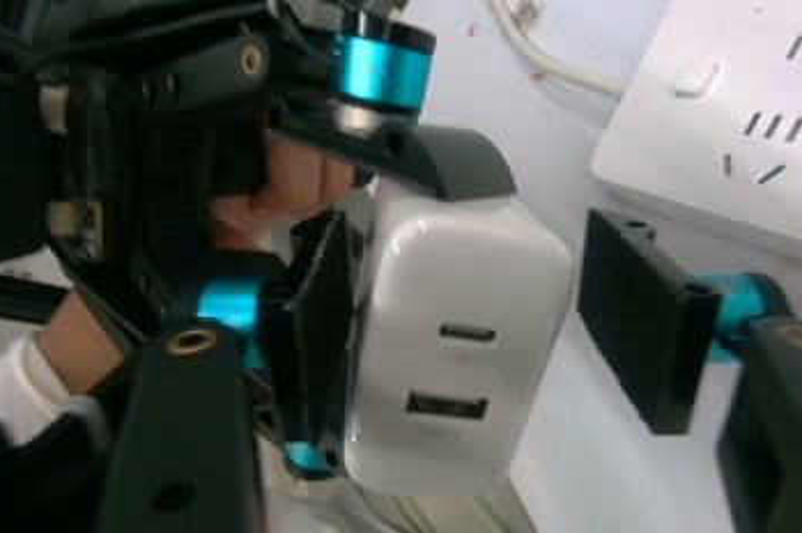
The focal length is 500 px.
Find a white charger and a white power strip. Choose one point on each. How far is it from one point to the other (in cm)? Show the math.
White charger: pixel (465, 281), depth ≈ 6.0 cm
White power strip: pixel (757, 143), depth ≈ 15.4 cm
Offset in the image plane ≈ 10.7 cm
Depth offset = 15.4 - 6.0 = 9.4 cm
Straight-line distance = sqrt(offset in the image plane^2 + depth offset^2) = sqrt(10.7^2 + 9.4^2) = 14.2 cm
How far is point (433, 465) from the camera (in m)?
0.07
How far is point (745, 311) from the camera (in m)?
0.09
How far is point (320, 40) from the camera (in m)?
0.08
